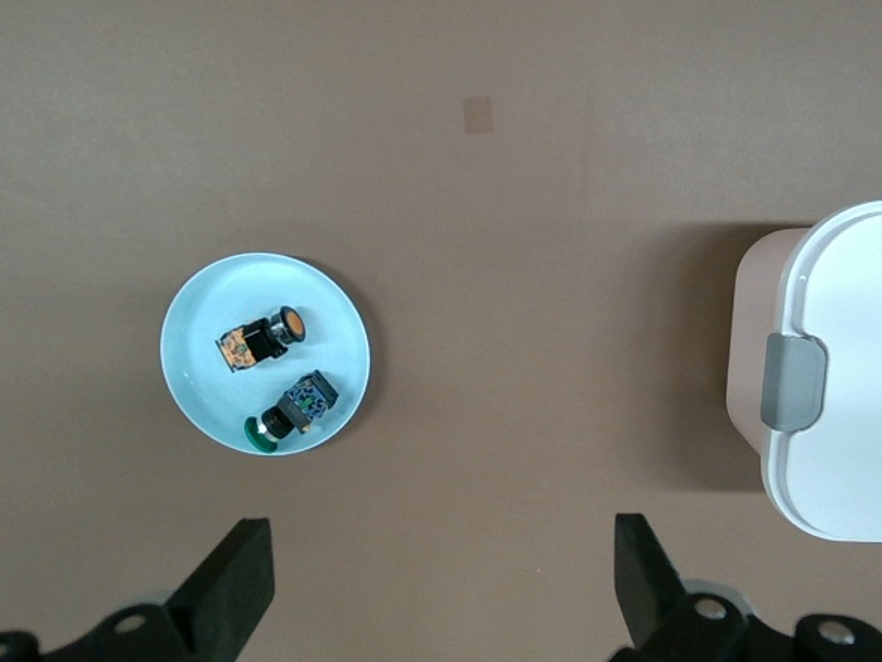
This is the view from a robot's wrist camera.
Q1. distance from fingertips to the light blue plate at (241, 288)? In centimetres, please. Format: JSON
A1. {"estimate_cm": 42.0}

